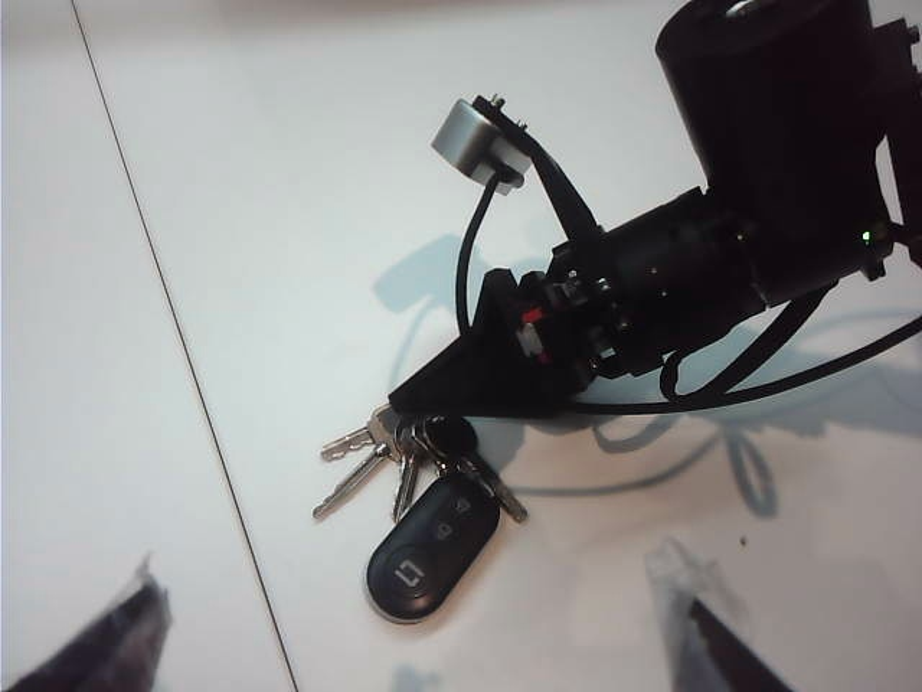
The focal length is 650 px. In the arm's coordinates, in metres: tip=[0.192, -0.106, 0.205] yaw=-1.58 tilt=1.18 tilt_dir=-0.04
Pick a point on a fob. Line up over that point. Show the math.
Fob: pixel (430, 548)
Spot straight below the gripper: below the image
Offset right in the image ≈ 0.007 m
Offset up in the image ≈ 0.074 m
Image right, in the arm's axes = (cos(yaw), sin(yaw)) = (cos(-1.58), sin(-1.58)) = (-0.009, -1.000)
Image up, in the arm's axes = (-sin(yaw), cos(yaw)) = (1.000, -0.009)
Move = offset right × image right + offset up × image up = 0.007 × (-0.009, -1.000) + 0.074 × (1.000, -0.009) = (0.074, -0.008) m
New position = tip + move = (0.192, -0.106) + (0.074, -0.008) = (0.266, -0.114) m
Distance to move = √(0.074² + (-0.008)²) = 0.074 m
Lined up before the move (within 0.02 m)? 0.074 ≥ 0.02, so no
